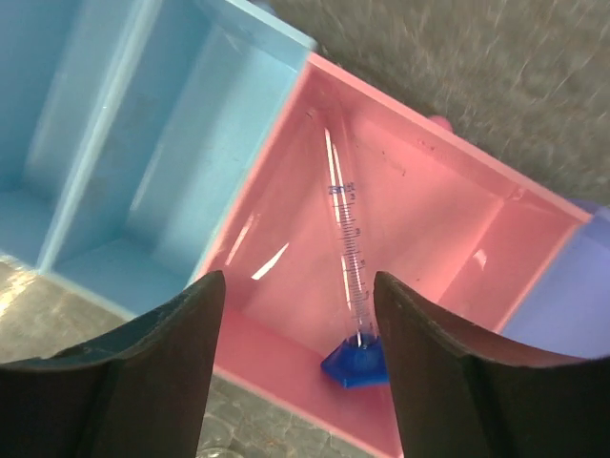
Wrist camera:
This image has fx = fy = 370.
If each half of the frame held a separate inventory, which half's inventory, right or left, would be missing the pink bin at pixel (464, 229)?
left
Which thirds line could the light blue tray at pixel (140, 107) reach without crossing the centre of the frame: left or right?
left
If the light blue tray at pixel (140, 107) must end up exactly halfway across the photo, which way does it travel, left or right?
right
